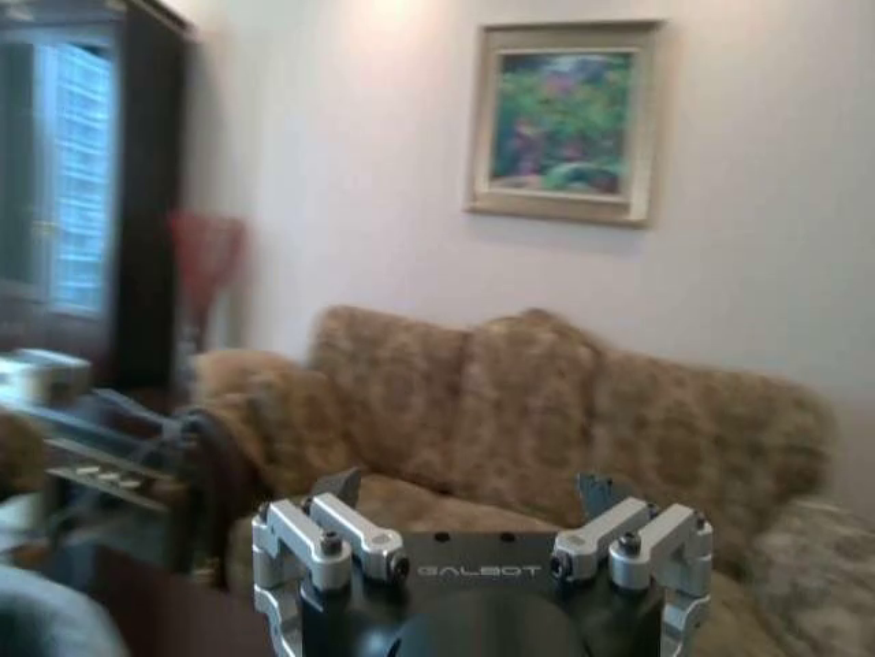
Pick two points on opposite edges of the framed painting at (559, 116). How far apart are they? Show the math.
Physical span ≈ 79.1 cm
Opposite edges: (478, 110), (655, 124)
Span in the image = √((655 - 478)² + (124 - 110)²) = 178 px
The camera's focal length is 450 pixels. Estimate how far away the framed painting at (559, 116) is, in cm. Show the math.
Depth = focal length · physical span / span in the image = 450 · 79.1 / 178 = 200.0 cm
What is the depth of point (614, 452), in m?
1.659
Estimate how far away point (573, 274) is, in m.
2.046
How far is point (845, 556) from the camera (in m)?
1.168
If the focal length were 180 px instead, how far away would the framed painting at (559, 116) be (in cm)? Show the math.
Depth = focal length · physical span / span in the image = 180 · 79.1 / 178 = 80.0 cm
